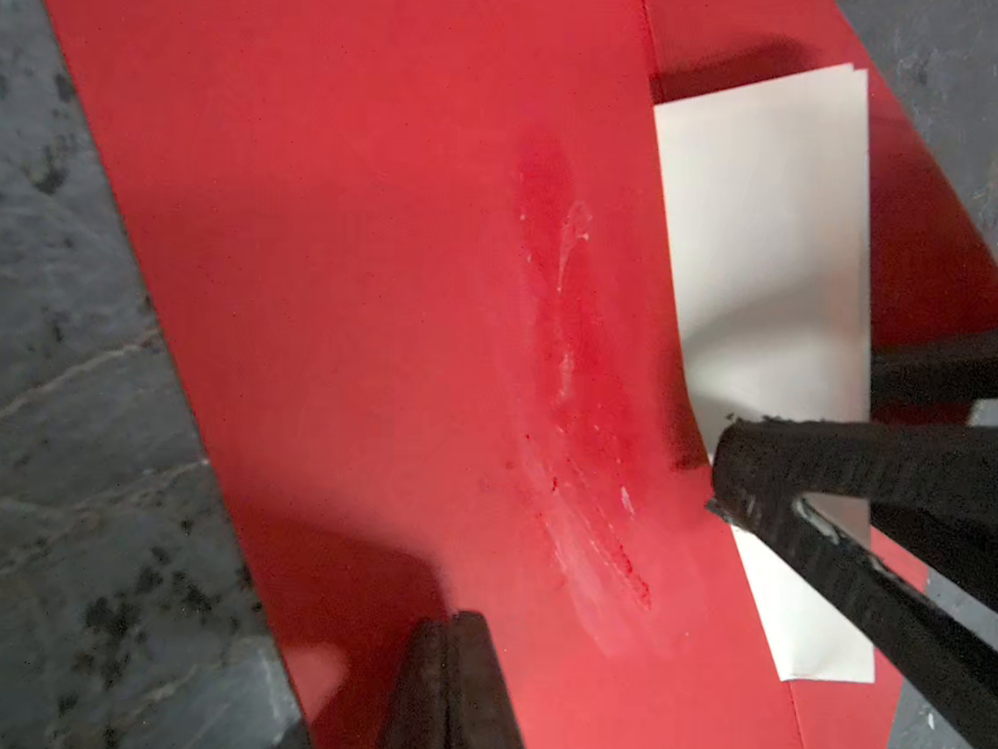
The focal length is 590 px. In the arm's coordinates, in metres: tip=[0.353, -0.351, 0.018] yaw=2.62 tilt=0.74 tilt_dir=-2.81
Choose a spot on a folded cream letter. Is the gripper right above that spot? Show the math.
Folded cream letter: pixel (767, 231)
Spot straight below the gripper: (431, 648)
Error right in the picture ≈ 0.066 m
Error up in the picture ≈ 0.069 m
Picture right, in the arm's axes = (cos(yaw), sin(yaw)) = (cos(2.62), sin(2.62)) = (-0.867, 0.498)
Picture up, in the arm's axes = (-sin(yaw), cos(yaw)) = (-0.498, -0.867)
Move = error right * picture right + error up * picture up = 0.066 * (-0.867, 0.498) + 0.069 * (-0.498, -0.867) = (-0.092, -0.027) m
New position = tip + move = (0.353, -0.351) + (-0.092, -0.027) = (0.261, -0.378) m
Distance to move = sqrt((-0.092)^2 + (-0.027)^2) = 0.096 m
Lined up (within 0.02 m)? 0.096 >= 0.02, so no
